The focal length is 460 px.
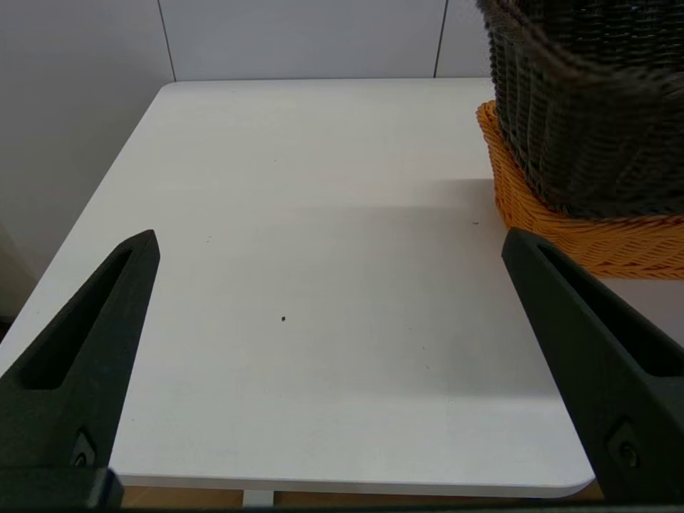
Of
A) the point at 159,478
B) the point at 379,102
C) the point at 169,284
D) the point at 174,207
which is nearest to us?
the point at 159,478

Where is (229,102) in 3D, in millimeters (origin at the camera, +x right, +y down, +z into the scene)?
(-159, -215, 634)

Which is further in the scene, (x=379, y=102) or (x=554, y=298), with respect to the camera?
(x=379, y=102)

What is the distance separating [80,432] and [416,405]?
271 mm

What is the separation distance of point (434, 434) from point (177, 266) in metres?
0.253

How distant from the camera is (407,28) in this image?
65.9 centimetres

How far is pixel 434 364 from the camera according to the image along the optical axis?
1.116ft

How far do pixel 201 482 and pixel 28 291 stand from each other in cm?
95.6

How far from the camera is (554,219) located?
0.341 m

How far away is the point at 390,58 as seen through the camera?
0.685m

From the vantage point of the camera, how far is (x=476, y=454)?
29.3 centimetres

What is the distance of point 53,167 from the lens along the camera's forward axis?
774 mm

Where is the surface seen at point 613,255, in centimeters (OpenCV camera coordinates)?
(20.7, -0.1, 36.9)

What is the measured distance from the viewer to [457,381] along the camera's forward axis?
331 mm

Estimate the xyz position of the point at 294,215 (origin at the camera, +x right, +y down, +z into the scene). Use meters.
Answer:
(-0.048, -0.041, 0.459)

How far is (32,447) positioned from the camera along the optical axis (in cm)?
6.0

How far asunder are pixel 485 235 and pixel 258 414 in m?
0.271

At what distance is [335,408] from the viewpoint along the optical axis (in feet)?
1.018

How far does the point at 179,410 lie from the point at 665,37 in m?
0.533

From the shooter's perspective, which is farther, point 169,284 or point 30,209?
point 30,209

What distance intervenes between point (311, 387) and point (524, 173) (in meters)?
0.231

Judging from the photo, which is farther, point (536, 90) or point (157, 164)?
point (157, 164)

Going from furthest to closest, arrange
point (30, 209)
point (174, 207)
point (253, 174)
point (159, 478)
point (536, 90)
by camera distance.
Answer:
point (30, 209) → point (253, 174) → point (174, 207) → point (536, 90) → point (159, 478)
